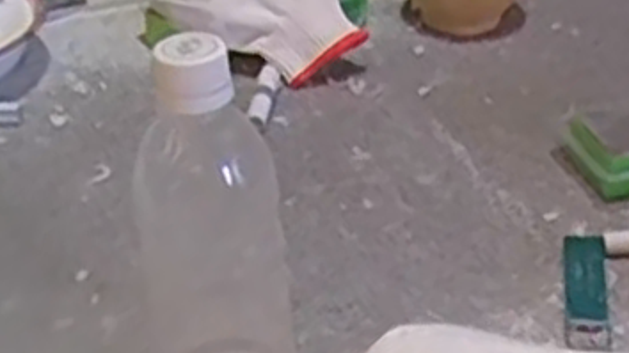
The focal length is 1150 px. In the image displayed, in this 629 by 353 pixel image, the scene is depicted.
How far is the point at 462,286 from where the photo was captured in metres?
0.667

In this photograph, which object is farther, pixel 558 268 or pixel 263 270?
pixel 558 268

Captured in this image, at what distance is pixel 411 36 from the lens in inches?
35.87

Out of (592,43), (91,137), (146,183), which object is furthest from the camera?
(592,43)

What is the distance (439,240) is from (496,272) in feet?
0.146

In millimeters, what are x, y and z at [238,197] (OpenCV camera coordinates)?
(-33, 9, 499)

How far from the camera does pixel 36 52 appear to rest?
88.4 cm

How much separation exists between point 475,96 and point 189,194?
1.274ft

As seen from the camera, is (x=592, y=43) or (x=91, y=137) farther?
(x=592, y=43)

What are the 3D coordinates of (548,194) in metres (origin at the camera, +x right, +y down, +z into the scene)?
(0.150, 0.011, 0.730)

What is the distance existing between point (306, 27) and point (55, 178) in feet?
0.706

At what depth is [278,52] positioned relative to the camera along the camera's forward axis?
0.840 m

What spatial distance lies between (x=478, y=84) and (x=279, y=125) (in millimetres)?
158

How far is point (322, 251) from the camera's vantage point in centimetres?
69.2

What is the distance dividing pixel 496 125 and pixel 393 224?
0.450ft

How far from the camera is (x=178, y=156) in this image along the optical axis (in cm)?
48.8

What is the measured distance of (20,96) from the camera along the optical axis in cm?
83.1

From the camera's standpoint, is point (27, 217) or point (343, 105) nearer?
point (27, 217)

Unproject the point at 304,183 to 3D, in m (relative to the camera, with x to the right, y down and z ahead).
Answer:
(-0.006, 0.005, 0.749)

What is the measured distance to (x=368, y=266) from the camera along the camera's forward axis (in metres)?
0.683

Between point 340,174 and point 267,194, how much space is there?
0.814ft

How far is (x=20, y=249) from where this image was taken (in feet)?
2.250

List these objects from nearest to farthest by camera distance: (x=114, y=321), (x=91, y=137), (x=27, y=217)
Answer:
(x=114, y=321), (x=27, y=217), (x=91, y=137)
